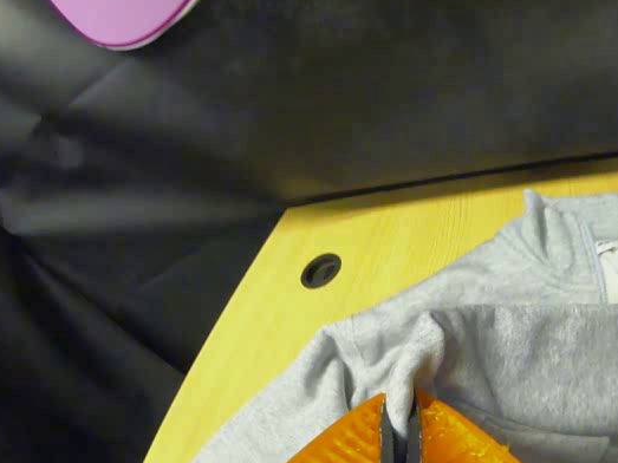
Does pixel (127, 299) appear deeper in the image than the black cloth wall at (402, 62)?
Options: Yes | No

Yes

What's the range from the camera to pixel (344, 149)?
Options: 737 mm | 222 mm | 404 mm | 1342 mm

404 mm

From this vantage point, how far off is pixel (71, 318)?
Options: 2155 mm | 3724 mm | 721 mm | 1246 mm

721 mm

